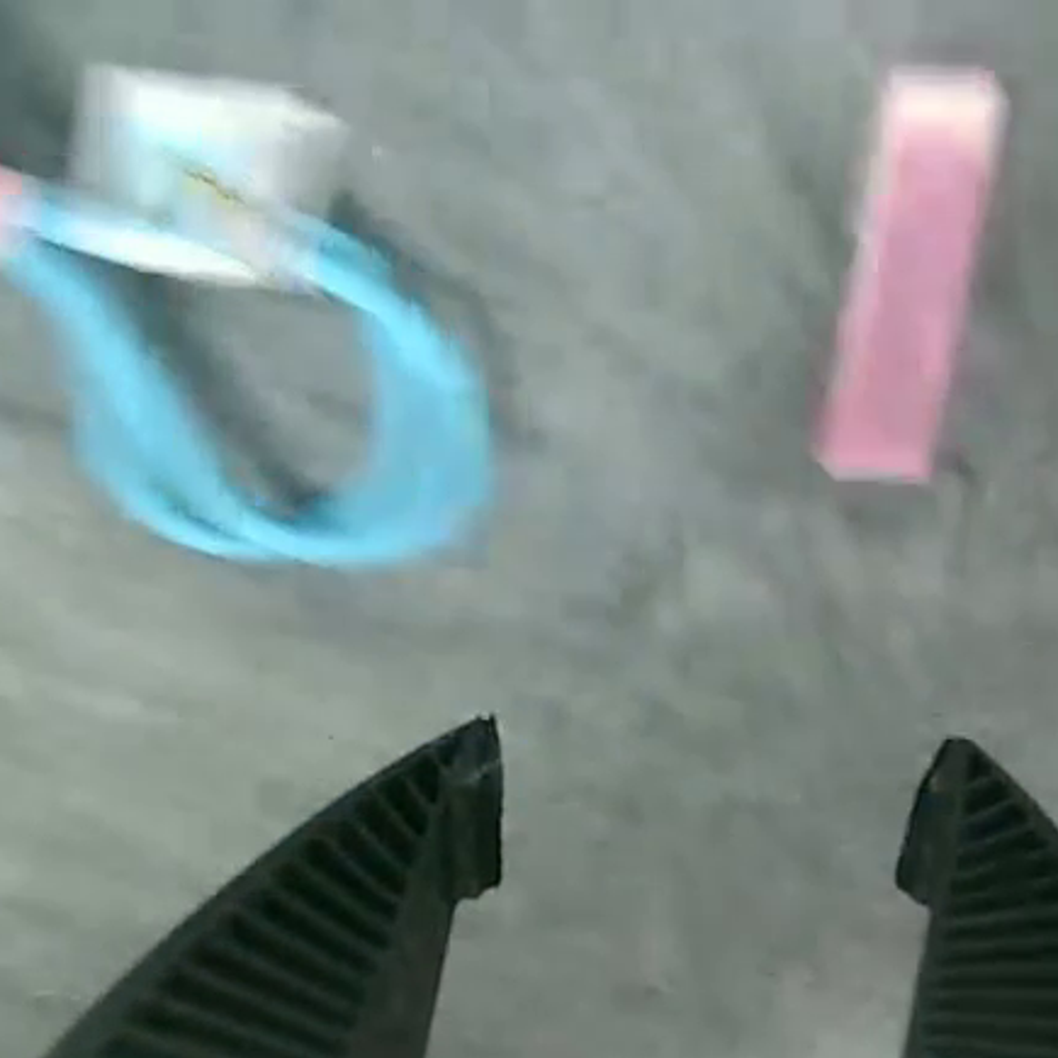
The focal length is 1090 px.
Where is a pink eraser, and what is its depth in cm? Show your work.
Pixel: (908, 268)
Edge pixels: (875, 477), (949, 68)
Size in the image = √((949 − 875)² + (477 − 68)²) = 416 px
True size ≈ 6.5 cm
Depth = focal length × true size ÷ size in the image = 1090 × 6.5 ÷ 416 = 17.0 cm
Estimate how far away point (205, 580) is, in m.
0.200
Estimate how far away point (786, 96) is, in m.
0.175
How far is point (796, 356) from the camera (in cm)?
18.8
